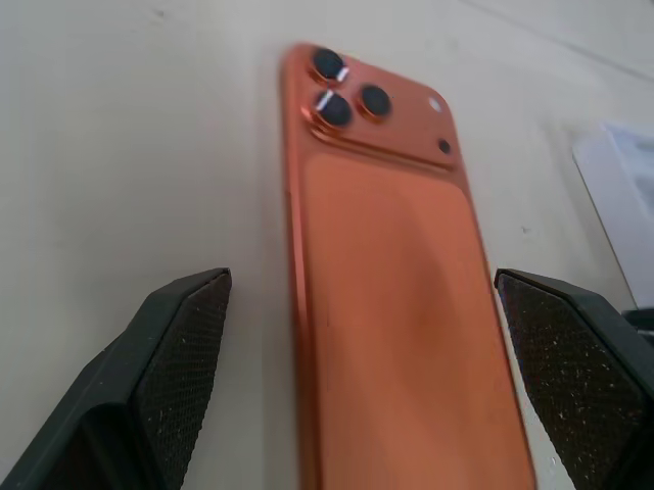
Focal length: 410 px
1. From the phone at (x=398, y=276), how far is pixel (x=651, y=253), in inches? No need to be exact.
approximately 6 in
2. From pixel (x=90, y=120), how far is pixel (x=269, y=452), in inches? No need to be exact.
approximately 4 in
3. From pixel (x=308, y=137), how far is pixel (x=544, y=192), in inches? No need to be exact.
approximately 5 in
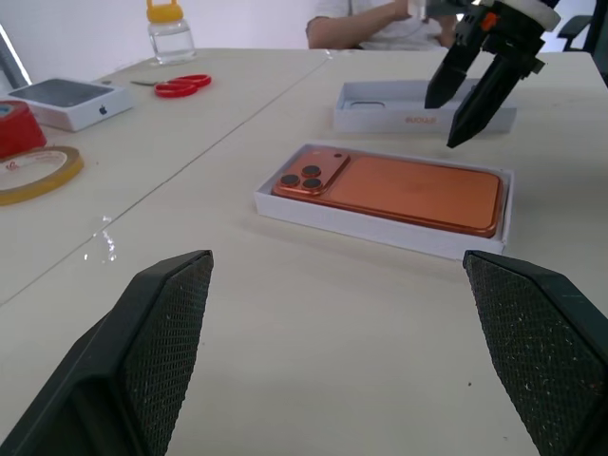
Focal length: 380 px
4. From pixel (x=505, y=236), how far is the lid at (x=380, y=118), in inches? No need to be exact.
approximately 8 in
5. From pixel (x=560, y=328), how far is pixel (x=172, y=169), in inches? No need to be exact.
approximately 14 in
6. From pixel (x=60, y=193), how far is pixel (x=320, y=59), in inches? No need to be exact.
approximately 18 in
